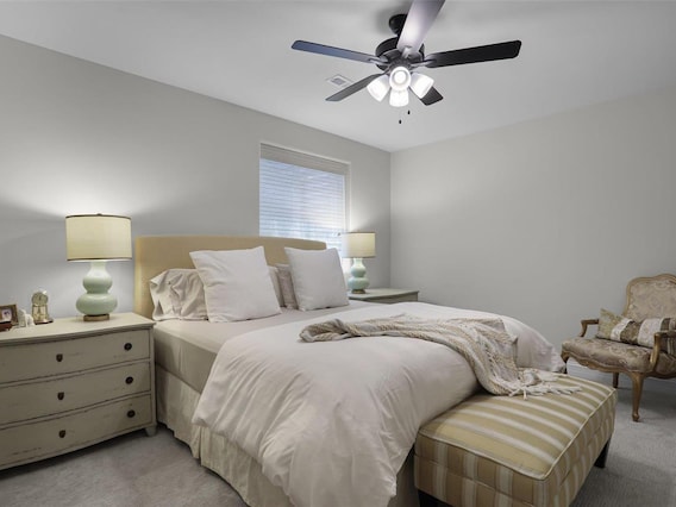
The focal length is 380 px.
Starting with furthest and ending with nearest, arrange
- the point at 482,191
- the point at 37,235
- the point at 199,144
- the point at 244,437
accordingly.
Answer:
the point at 482,191
the point at 199,144
the point at 37,235
the point at 244,437

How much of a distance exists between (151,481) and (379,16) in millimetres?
2782

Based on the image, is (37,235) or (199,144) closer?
(37,235)

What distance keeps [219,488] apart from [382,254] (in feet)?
11.9

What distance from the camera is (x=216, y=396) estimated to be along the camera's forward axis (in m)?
1.74

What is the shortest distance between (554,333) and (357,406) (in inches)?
131

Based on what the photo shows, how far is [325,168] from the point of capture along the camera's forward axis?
4349 millimetres

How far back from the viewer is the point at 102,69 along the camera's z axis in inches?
105

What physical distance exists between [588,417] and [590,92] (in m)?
2.90

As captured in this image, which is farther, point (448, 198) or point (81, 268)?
point (448, 198)

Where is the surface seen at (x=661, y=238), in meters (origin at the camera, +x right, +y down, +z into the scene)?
(2.73, -0.13, 3.33)

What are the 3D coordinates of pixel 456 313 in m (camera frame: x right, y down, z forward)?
(0.79, 0.40, 2.56)

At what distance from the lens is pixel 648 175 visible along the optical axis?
3385 millimetres

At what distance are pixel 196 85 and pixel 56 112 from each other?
102 cm

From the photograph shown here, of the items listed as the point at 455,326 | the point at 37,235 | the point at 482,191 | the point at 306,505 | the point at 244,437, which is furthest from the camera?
the point at 482,191

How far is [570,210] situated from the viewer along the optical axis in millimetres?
3760

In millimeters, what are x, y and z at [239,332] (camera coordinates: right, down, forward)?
(-547, 439, 2082)

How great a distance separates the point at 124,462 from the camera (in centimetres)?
202

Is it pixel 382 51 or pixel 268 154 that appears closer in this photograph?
pixel 382 51

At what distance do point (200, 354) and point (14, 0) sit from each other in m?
2.16

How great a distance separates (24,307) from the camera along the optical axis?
2.35m

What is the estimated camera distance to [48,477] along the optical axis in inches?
73.9

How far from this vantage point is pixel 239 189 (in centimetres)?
351
